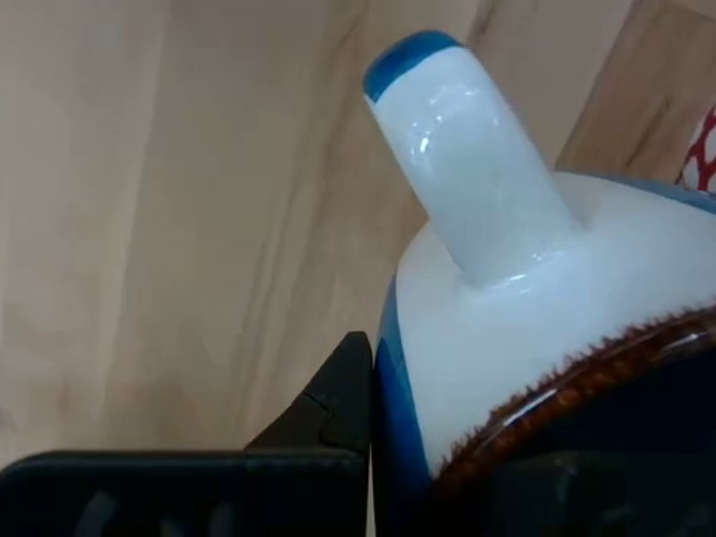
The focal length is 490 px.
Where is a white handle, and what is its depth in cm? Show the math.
Location: (460, 134)
Edges: (400, 43), (528, 263)
Size in the image = sqrt((528 - 400)**2 + (263 - 43)**2) = 255 px
Actual size ~ 3.4 cm
Depth = focal length * actual size / size in the image = 490 * 3.4 / 255 = 6.5 cm
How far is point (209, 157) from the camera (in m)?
0.165
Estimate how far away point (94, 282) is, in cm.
18.4
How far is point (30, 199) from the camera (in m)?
0.172
